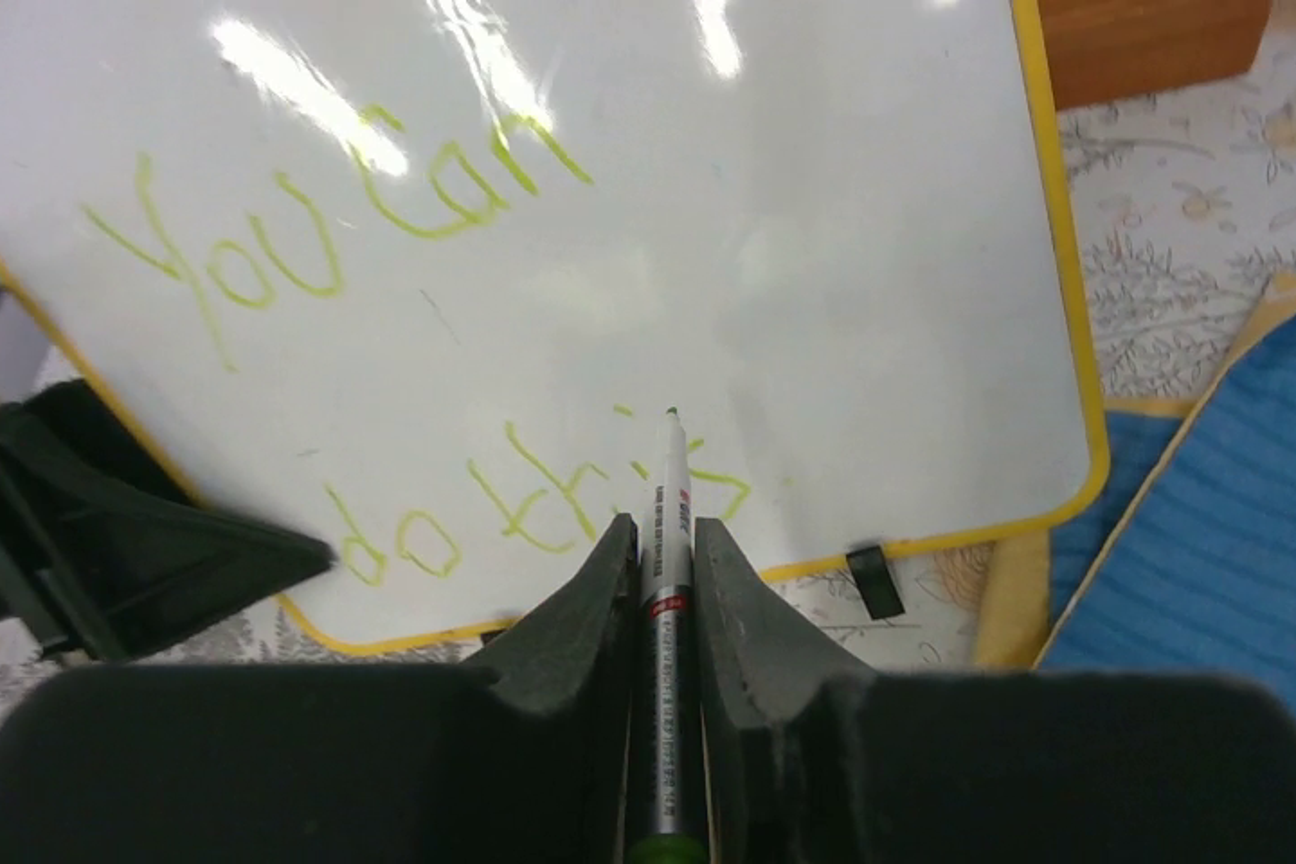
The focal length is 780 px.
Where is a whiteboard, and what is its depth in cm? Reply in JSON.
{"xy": [400, 234], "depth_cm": 24.1}
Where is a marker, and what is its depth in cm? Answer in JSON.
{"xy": [665, 755], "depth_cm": 9.2}
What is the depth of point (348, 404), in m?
0.28
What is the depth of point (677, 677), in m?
0.10
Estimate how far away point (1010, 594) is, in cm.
27.5
